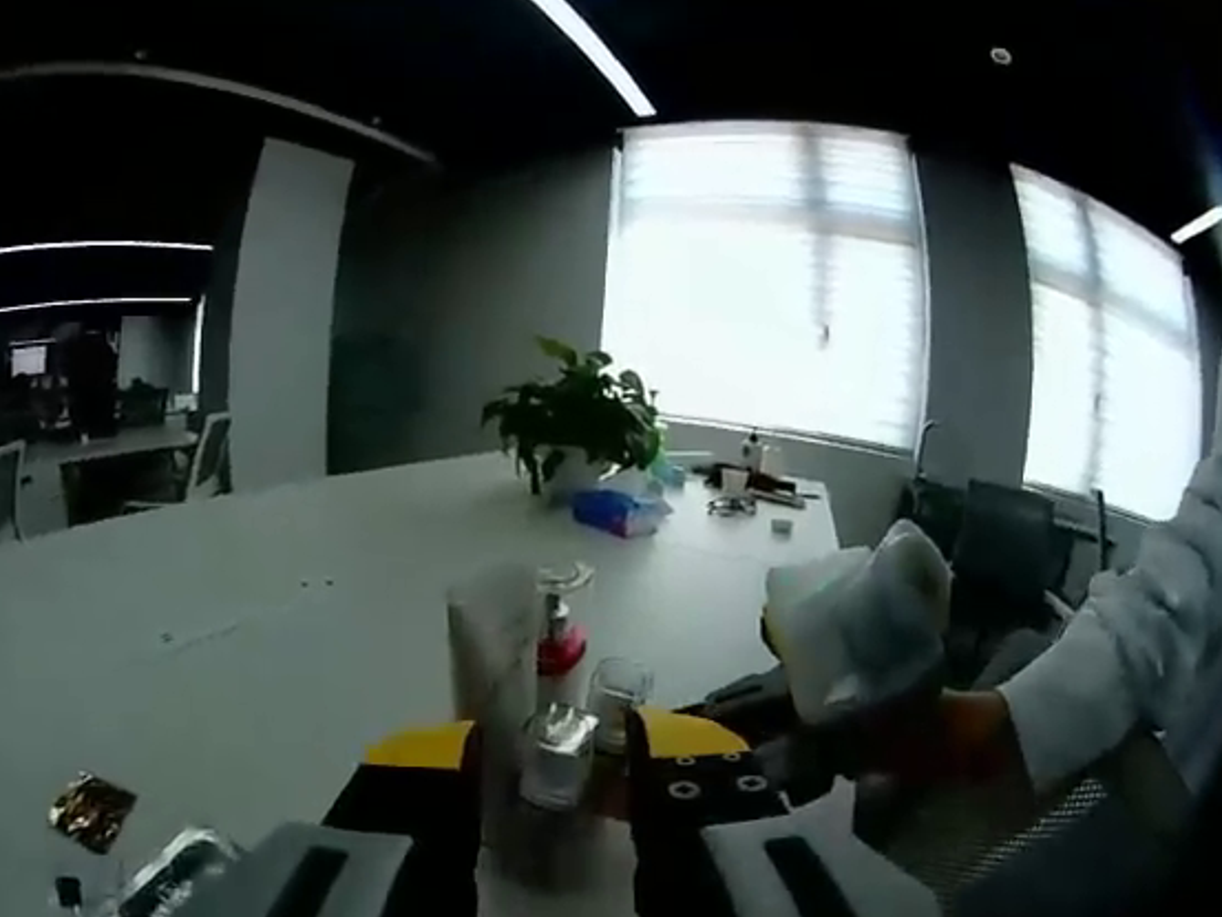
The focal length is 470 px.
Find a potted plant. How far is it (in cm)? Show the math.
Location: (582, 423)
Opposite edges: (531, 480), (613, 376)
Size in the image = sqrt((613 - 531)**2 + (480 - 376)**2) = 132 px
True size ~ 29.7 cm
Distance from the camera = focal length * true size / size in the image = 470 * 29.7 / 132 = 105.8 cm
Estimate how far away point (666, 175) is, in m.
2.195
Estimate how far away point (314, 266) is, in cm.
248.9
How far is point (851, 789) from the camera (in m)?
0.245
